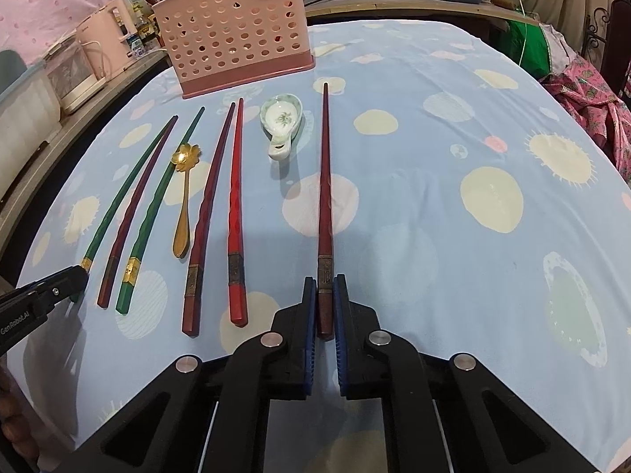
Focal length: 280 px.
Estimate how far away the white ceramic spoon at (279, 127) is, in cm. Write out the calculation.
True size ≈ 3.2 cm
Opposite edges: (264, 132), (302, 122)
Size in pixels = √((302 − 264)² + (132 − 122)²) = 39 px
Distance from the camera = focal length × true size ÷ size in pixels = 280 × 3.2 ÷ 39 = 23.0 cm
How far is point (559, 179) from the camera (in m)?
0.143
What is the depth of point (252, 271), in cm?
14.0
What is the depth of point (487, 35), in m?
0.612
